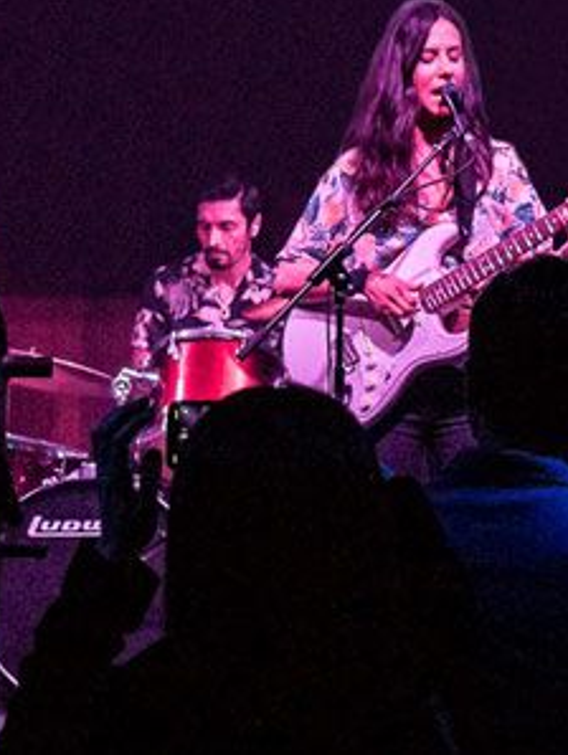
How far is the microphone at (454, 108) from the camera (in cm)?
620.1
